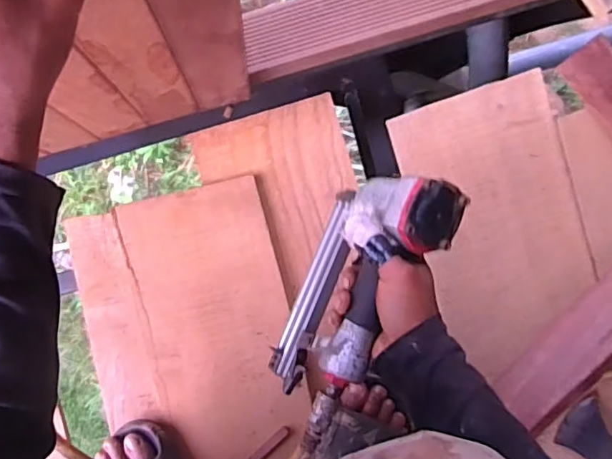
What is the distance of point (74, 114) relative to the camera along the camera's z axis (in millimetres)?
574

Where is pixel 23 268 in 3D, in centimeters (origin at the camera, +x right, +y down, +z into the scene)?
(-15.1, 2.1, 27.9)

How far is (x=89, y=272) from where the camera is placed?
69.7 cm

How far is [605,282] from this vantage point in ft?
2.36

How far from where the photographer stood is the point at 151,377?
69.8 centimetres

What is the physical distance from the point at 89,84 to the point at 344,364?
347 mm

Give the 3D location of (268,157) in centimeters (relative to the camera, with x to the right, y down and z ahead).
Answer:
(-5.2, -8.9, 71.8)

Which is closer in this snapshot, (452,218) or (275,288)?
(452,218)

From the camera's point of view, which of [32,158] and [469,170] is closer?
[32,158]

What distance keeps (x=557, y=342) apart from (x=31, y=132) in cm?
65.2

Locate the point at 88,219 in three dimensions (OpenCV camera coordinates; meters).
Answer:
(-0.285, -0.013, 0.698)

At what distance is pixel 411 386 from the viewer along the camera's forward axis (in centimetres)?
46.5

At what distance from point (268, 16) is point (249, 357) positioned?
0.41 m

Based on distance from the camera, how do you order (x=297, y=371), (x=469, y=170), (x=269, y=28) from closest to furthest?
1. (x=297, y=371)
2. (x=269, y=28)
3. (x=469, y=170)

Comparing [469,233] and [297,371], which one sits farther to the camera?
[469,233]

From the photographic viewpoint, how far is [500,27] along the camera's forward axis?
2.761 feet

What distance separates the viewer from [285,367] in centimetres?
58.8

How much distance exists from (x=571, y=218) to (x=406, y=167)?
0.21 meters

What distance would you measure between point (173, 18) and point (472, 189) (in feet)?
1.44

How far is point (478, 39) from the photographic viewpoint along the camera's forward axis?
85.8 cm

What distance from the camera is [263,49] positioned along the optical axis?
0.66 meters

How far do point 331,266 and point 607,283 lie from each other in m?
0.36

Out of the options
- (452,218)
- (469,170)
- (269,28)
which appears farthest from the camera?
(469,170)
